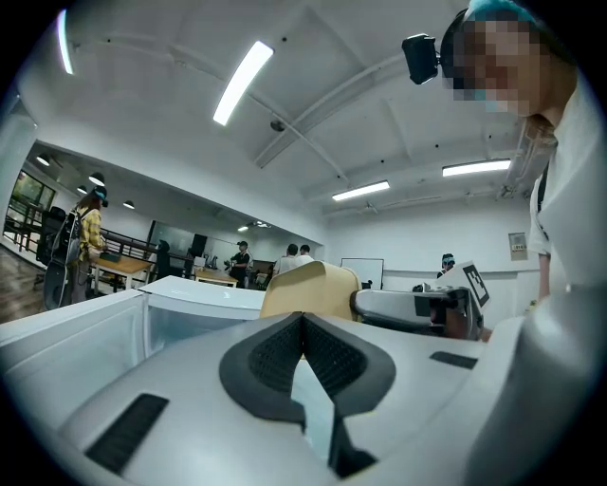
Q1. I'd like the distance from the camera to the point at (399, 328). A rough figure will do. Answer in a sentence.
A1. The z-distance from the camera to the point at (399, 328) is 11 cm.

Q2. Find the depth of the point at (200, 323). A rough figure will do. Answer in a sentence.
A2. The distance from the camera to the point at (200, 323) is 47 cm.

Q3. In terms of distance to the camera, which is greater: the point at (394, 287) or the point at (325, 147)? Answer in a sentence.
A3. Of the pair the point at (394, 287) and the point at (325, 147), the one farther out is the point at (394, 287).

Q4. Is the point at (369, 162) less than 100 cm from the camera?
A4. no

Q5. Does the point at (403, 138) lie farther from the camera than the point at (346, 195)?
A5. no

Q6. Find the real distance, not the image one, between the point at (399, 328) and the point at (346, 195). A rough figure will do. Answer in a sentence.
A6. In the real scene, the point at (399, 328) and the point at (346, 195) are separated by 302 cm, point to point.

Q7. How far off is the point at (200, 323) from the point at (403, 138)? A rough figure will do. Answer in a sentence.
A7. Between the point at (403, 138) and the point at (200, 323), the distance is 314 cm.

